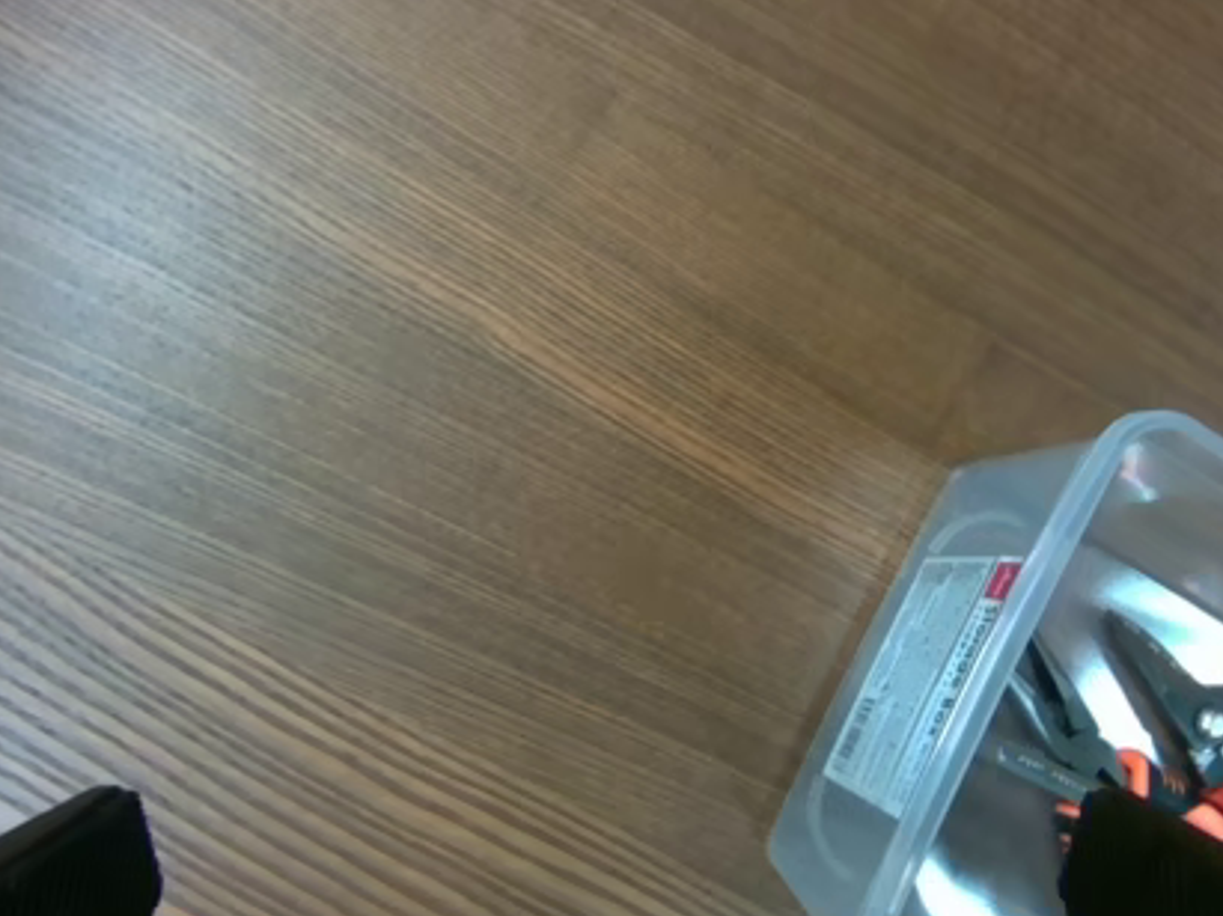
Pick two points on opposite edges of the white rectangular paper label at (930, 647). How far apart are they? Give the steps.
Physical span ≈ 7.8 cm
Opposite edges: (861, 794), (973, 557)
Span in the image = √((973 - 861)² + (794 - 557)²) = 262 px
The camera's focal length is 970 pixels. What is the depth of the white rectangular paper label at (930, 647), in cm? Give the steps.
Depth = focal length · physical span / span in the image = 970 · 7.8 / 262 = 28.9 cm
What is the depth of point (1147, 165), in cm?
37.5
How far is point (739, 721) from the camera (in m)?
0.338
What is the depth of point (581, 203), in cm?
33.0
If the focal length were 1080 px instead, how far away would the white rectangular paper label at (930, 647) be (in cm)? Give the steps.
Depth = focal length · physical span / span in the image = 1080 · 7.8 / 262 = 32.2 cm
